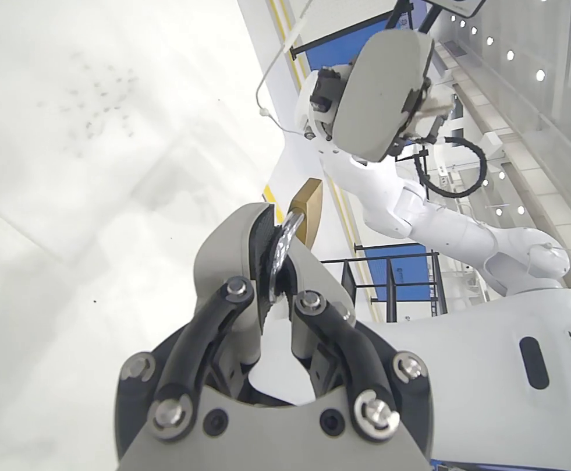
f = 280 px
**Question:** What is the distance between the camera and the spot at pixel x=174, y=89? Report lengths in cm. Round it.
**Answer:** The depth is 38 cm.

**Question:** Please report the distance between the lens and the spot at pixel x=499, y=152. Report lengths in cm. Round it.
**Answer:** Roughly 574 cm from the viewpoint.

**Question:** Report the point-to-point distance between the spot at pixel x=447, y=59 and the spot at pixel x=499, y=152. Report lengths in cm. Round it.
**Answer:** About 289 cm, straight-line.

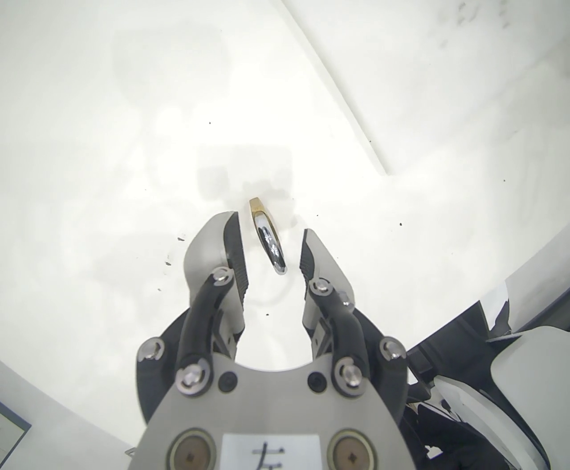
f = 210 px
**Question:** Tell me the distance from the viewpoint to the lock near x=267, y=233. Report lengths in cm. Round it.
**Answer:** The depth is 12 cm.

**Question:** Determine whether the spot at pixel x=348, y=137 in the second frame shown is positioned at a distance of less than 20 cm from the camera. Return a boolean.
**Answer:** True

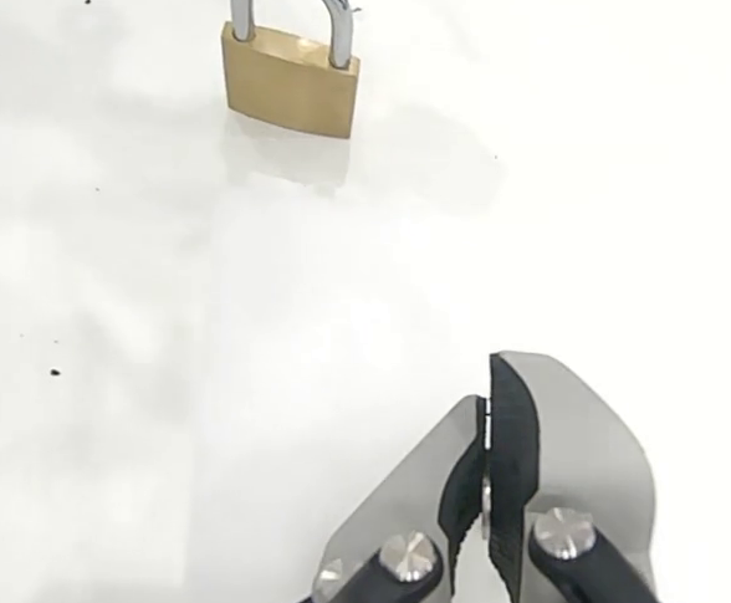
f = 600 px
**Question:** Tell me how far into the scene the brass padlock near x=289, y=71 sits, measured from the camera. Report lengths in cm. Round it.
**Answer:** 22 cm.

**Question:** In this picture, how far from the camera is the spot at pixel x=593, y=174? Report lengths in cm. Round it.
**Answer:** The spot at pixel x=593, y=174 sits about 25 cm away.

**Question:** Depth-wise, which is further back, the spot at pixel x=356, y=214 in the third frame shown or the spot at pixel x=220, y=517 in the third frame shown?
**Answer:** The spot at pixel x=356, y=214 in the third frame shown sits farther back.

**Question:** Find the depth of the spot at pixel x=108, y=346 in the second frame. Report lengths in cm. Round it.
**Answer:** Roughly 19 cm.

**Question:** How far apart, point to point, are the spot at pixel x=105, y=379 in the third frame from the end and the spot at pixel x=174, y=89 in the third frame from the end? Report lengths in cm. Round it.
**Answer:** Looks like 37 cm.

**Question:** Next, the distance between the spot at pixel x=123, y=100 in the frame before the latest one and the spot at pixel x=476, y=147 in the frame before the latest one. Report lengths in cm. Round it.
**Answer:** Around 28 cm, point to point.

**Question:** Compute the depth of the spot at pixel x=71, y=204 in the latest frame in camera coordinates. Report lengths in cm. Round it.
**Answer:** 21 cm, roughly.

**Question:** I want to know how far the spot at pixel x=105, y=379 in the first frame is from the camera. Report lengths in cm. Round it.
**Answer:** The spot at pixel x=105, y=379 in the first frame sits about 27 cm away.

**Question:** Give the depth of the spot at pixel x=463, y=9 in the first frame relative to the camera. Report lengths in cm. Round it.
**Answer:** I'd say 18 cm.

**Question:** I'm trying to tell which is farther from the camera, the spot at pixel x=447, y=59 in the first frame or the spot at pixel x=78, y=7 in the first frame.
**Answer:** The spot at pixel x=447, y=59 in the first frame is further.

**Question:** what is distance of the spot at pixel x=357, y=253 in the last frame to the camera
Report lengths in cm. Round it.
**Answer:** That's 22 cm.

